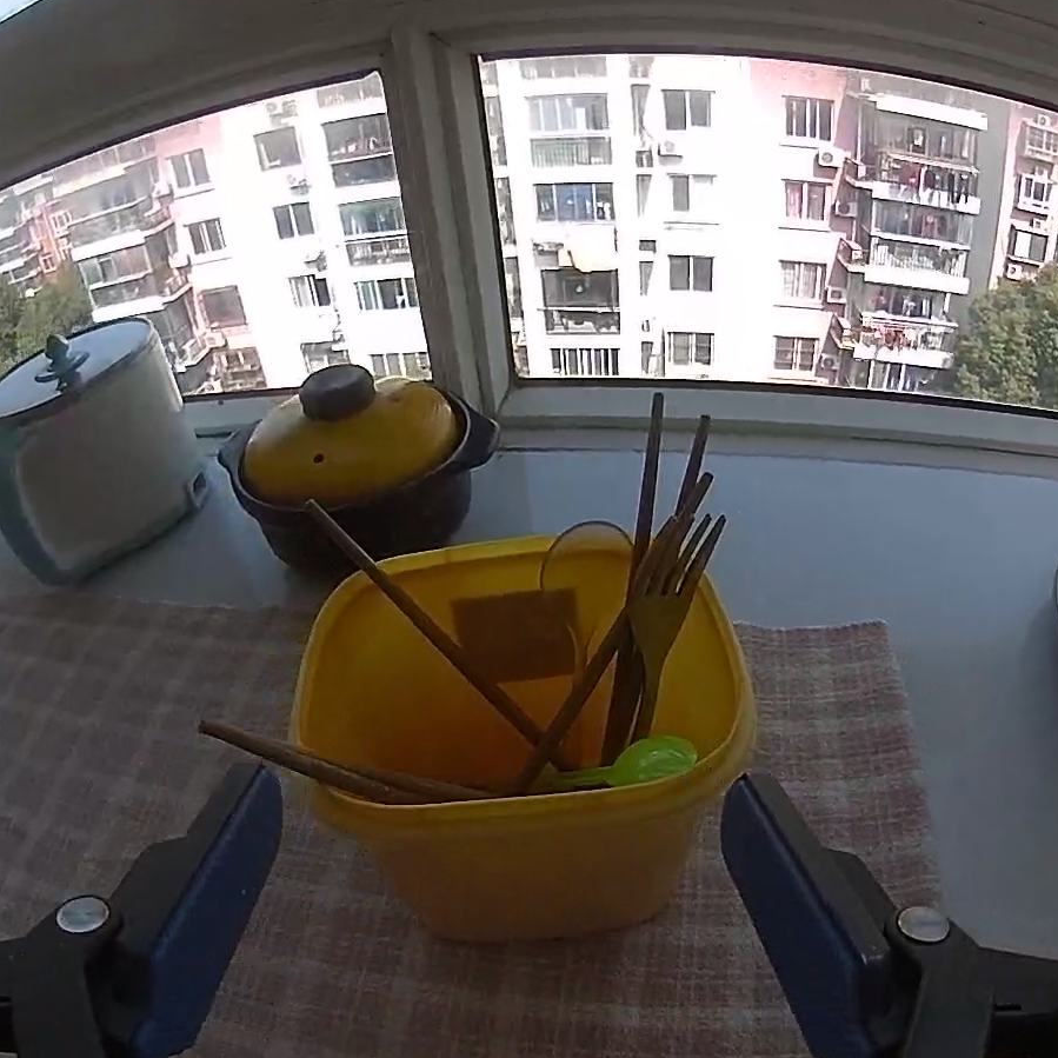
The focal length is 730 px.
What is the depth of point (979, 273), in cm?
46.2
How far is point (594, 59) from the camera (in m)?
0.418
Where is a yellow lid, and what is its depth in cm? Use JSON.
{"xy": [354, 437], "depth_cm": 44.0}
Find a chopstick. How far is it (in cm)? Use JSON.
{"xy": [439, 639], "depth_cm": 27.4}
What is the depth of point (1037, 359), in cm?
49.4
